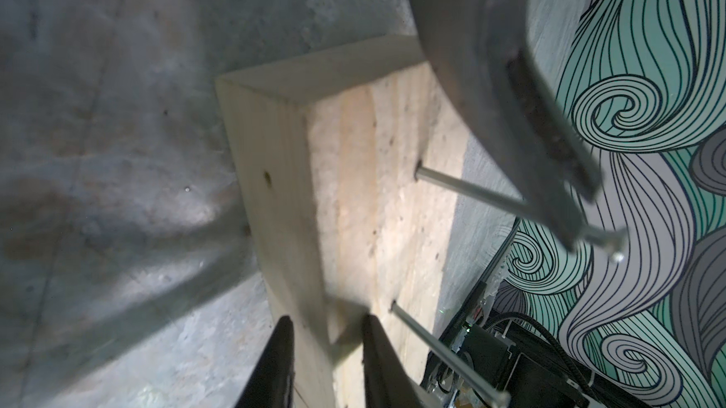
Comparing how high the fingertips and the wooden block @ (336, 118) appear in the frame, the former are lower.
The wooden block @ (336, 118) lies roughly 2.8 in from the fingertips.
